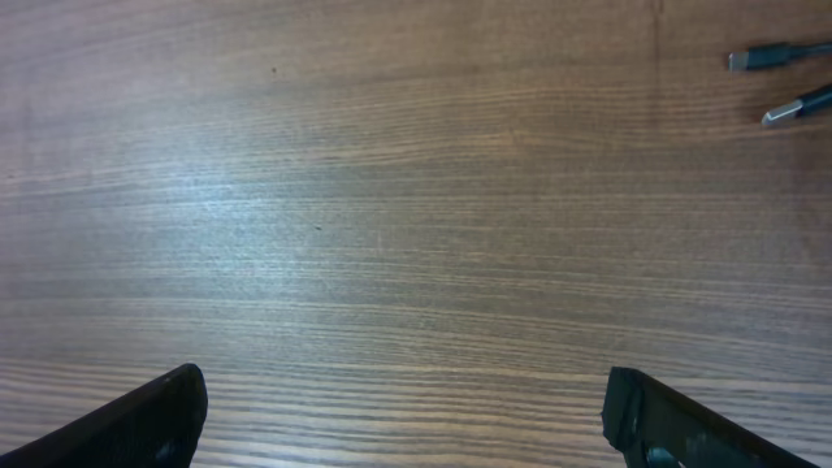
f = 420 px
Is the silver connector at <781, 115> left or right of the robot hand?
For the silver connector at <781, 115>, it's right.

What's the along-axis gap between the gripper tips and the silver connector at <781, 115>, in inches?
Roughly 5.2 inches.

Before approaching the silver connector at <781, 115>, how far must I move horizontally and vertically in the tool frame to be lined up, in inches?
Move the gripper 6.9 inches right and 1.6 inches up.

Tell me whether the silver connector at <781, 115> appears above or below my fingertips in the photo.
In the photo, the silver connector at <781, 115> is above the fingertips.

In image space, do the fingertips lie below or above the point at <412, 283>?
The fingertips appear below the point at <412, 283> in the shot.

